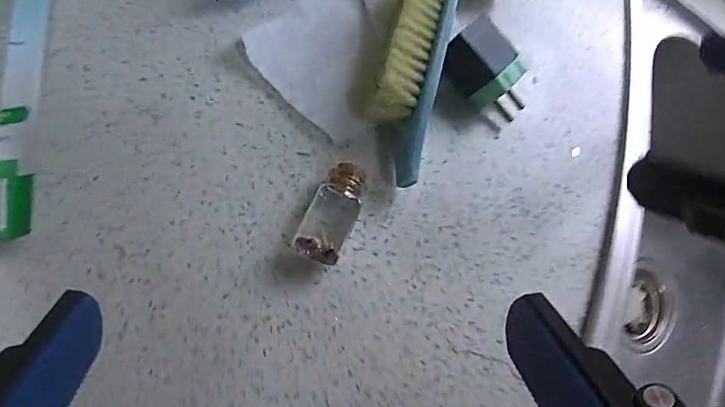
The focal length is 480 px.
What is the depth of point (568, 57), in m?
0.257
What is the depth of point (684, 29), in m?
0.302
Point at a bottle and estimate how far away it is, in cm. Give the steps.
Pixel: (334, 209)
Opposite edges: (311, 258), (355, 165)
Apparent span = √((355 - 311)² + (258 - 165)²) = 103 px
Physical span ≈ 4.3 cm
Depth = focal length · physical span / apparent span = 480 · 4.3 / 103 = 20.0 cm
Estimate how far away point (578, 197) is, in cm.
22.3
